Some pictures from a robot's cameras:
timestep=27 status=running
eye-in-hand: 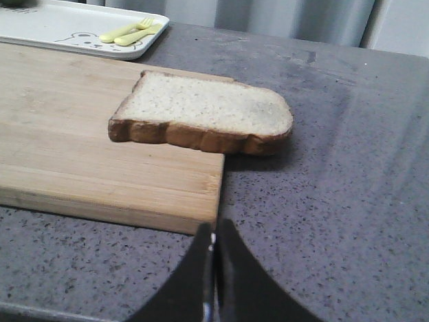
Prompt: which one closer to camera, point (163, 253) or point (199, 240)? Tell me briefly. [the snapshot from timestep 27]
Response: The closer one is point (199, 240).

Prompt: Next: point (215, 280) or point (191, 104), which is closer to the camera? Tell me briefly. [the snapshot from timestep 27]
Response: It's point (215, 280).

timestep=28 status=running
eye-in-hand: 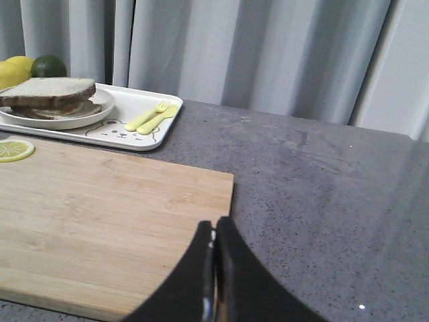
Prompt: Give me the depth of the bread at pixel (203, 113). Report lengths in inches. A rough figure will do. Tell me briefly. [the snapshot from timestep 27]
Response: Depth: 10 in.

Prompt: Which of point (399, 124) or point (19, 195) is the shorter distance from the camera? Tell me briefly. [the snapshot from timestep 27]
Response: Point (19, 195) is in front.

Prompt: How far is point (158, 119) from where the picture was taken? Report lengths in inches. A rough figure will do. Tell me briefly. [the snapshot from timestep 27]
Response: About 10 in.

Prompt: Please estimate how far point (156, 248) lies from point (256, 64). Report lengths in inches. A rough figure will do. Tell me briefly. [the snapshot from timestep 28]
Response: Roughly 22 in.

